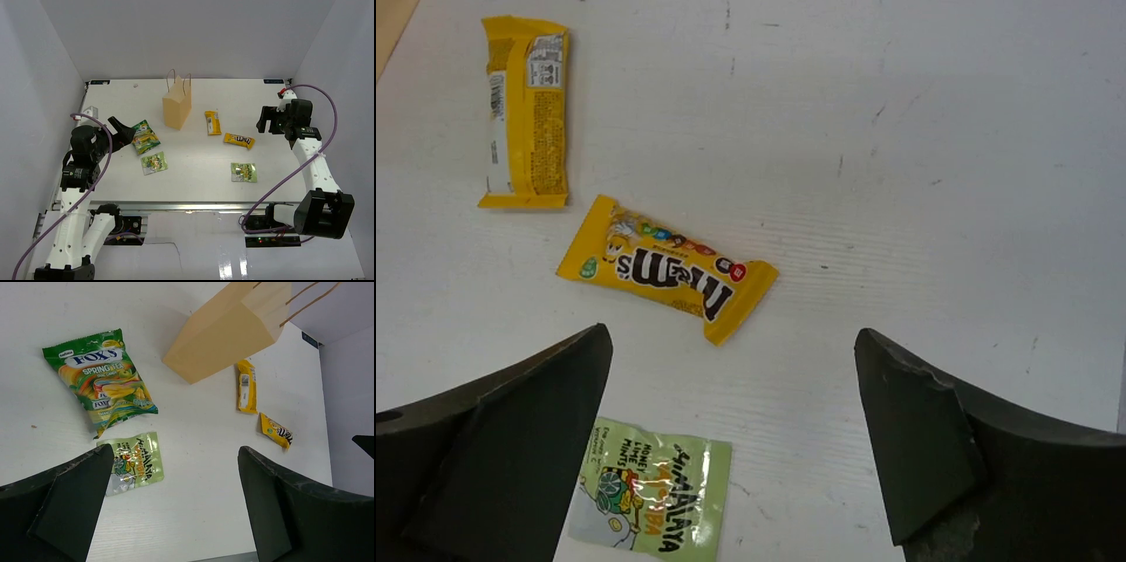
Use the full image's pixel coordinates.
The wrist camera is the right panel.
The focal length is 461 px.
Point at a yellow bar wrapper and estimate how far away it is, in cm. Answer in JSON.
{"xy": [525, 112], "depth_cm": 31.8}
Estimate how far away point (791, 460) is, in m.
0.31
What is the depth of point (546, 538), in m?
0.10
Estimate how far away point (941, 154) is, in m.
0.30
